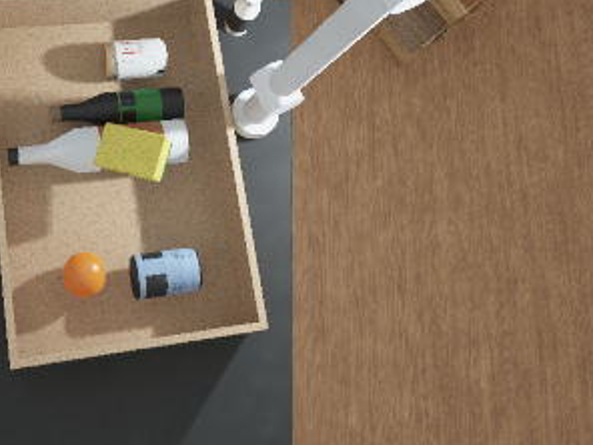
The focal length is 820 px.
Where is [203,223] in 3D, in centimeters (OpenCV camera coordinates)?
(-16.4, 0.2, 144.6)

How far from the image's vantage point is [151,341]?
1.265 meters

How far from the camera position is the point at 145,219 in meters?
1.413

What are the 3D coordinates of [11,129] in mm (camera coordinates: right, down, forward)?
(-490, -158, 1364)

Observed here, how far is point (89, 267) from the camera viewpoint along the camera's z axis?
129.6 centimetres

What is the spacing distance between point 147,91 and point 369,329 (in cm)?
132.6

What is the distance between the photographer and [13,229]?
4.386 ft

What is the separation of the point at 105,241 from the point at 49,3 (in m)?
0.417

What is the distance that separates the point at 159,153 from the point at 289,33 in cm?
43.0

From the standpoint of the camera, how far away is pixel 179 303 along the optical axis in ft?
4.617

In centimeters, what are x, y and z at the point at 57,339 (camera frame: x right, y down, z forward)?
(-39.0, 19.3, 133.1)

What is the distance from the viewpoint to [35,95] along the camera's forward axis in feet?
4.553

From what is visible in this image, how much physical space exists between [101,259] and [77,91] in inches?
11.93

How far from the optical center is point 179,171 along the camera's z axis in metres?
1.449

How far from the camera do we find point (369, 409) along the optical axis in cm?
247.3

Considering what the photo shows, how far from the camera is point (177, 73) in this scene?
1.481 m
